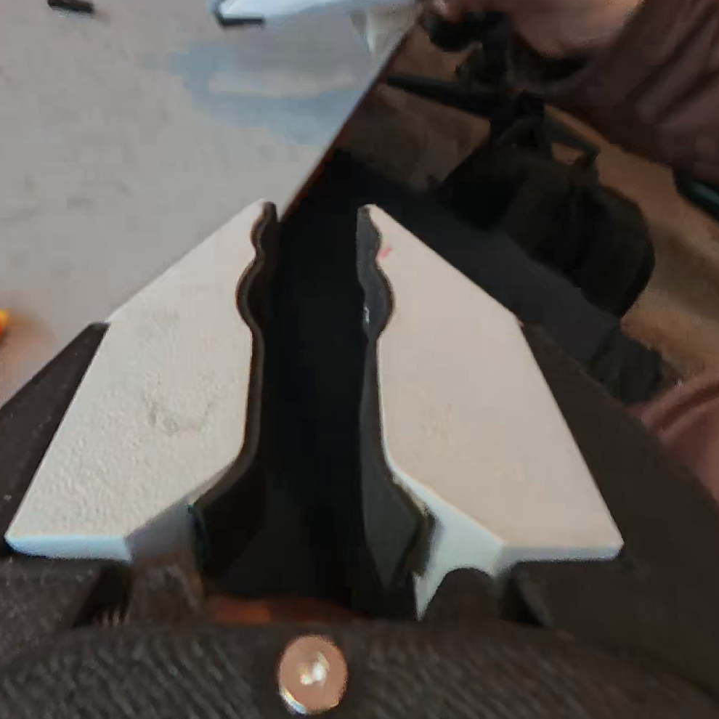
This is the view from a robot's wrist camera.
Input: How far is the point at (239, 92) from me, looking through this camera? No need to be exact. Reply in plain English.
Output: Along the camera's viewing axis, the point at (239, 92) is 21 centimetres out.
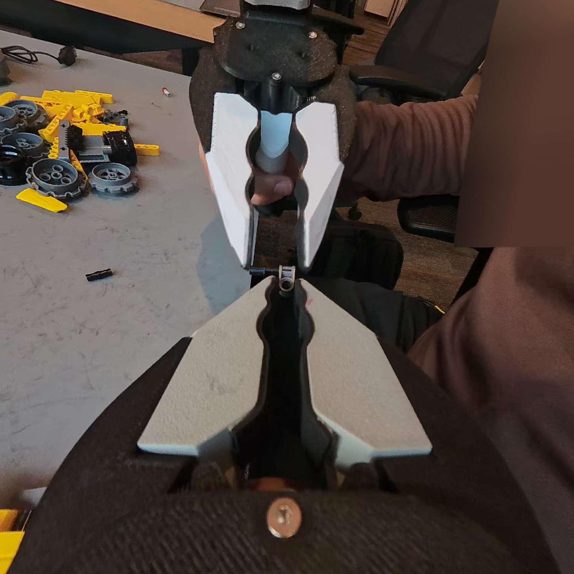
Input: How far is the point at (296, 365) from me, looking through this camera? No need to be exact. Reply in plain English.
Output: Along the camera's viewing axis, the point at (296, 365) is 22 centimetres out.
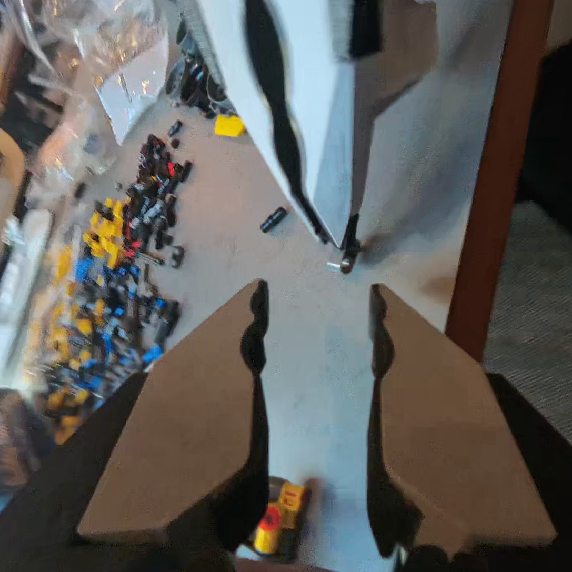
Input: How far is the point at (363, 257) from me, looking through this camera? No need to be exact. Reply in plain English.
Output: Along the camera's viewing axis, the point at (363, 257) is 17 centimetres out.
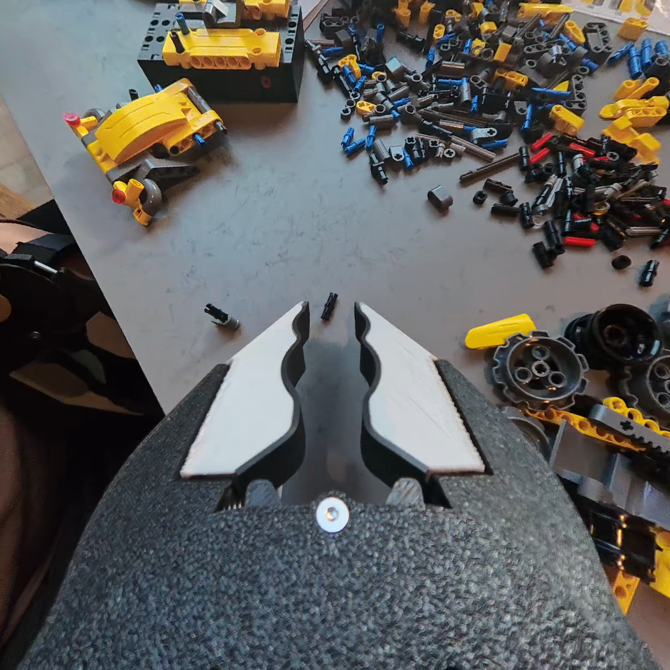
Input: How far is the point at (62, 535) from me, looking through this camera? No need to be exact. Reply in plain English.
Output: Along the camera's viewing axis, the point at (62, 535) is 22 centimetres out.
